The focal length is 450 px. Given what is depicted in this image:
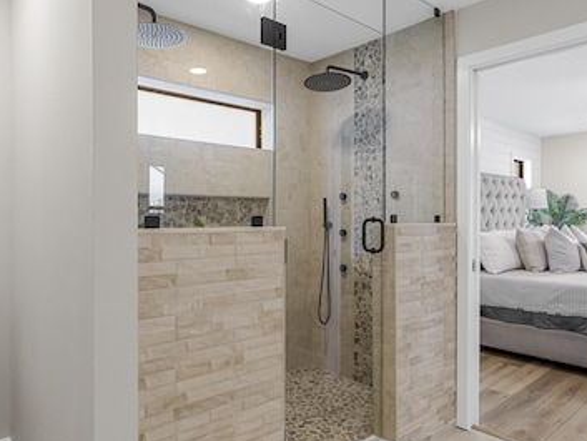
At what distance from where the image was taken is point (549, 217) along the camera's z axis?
6.54m

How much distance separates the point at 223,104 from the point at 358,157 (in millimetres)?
1377

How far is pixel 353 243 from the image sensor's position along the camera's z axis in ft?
10.0

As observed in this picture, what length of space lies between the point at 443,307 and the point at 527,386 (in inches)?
54.9

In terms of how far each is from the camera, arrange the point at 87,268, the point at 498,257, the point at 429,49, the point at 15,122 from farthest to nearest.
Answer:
the point at 498,257 > the point at 429,49 > the point at 15,122 > the point at 87,268

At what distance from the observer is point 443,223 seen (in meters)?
2.76

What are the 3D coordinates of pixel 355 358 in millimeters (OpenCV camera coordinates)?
(433, 980, 3229)

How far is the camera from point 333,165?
3062mm

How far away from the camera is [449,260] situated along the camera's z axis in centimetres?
273

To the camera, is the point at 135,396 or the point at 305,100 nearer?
the point at 135,396

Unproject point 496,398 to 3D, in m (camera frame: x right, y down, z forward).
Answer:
(1.43, 1.26, 3.24)

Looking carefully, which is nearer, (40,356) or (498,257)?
(40,356)

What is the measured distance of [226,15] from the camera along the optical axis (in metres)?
1.72

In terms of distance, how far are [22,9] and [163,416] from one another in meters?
1.84

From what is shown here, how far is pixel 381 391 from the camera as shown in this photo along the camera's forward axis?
2463 millimetres

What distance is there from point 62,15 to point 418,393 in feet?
7.92

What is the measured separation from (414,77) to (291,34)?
809mm

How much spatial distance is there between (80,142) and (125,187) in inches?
7.7

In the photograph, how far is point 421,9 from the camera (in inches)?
107

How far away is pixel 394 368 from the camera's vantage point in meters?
2.39

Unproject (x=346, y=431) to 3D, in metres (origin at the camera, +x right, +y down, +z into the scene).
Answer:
(0.30, 1.19, 2.57)

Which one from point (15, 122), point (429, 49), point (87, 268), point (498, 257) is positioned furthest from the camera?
point (498, 257)

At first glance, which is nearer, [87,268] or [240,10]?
[87,268]
